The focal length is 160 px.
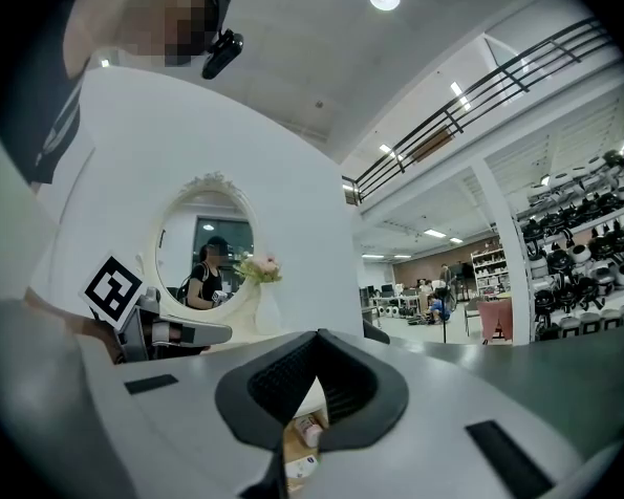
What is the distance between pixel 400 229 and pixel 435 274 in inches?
87.55

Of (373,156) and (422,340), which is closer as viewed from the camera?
(422,340)

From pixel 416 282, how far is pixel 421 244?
1302 mm

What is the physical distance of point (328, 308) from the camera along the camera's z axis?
825mm

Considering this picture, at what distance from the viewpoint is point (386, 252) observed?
4745mm

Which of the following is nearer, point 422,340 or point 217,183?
point 217,183

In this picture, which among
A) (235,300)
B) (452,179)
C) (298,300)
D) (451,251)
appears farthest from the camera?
(451,251)

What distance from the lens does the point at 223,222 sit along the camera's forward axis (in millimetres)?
732

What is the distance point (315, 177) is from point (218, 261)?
0.824m

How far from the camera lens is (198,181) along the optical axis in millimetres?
649

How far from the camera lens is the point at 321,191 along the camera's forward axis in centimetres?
105.5

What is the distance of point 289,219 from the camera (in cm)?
85.7

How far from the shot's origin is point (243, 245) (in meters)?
0.737

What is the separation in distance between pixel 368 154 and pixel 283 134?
4.623 metres

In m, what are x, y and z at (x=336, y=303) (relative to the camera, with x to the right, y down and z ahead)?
(0.135, 0.306, 0.861)

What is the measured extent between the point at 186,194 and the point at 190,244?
24.6cm

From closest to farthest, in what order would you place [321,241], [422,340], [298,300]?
[298,300] < [321,241] < [422,340]

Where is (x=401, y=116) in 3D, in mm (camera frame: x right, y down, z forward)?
(2330, -3544, 3125)

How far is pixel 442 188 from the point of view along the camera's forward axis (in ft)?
6.670

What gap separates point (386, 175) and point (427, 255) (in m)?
3.480

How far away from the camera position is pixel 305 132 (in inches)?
164.27

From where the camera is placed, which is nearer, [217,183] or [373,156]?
[217,183]

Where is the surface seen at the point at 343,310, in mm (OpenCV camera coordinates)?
(181, 357, 872)
